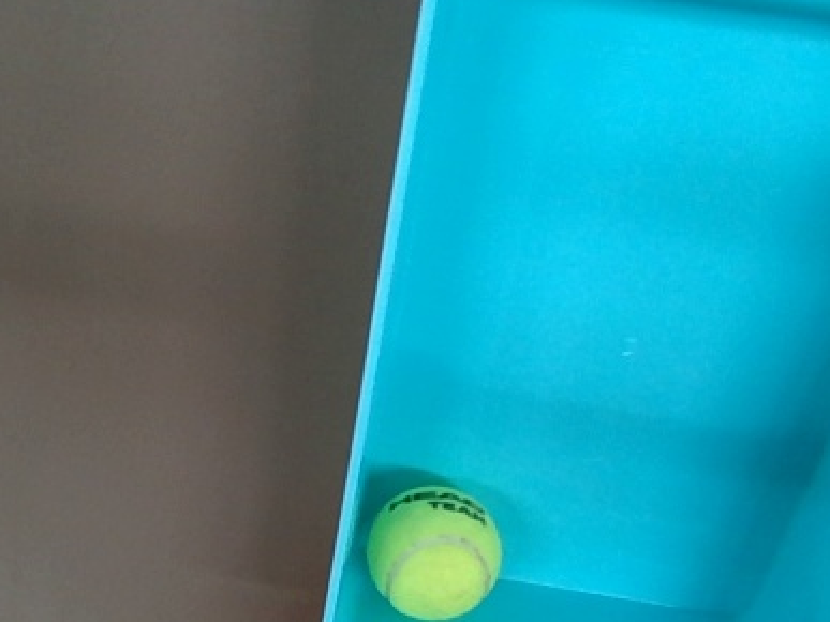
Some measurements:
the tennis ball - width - 63mm.
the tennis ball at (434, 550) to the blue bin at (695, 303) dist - 161mm.
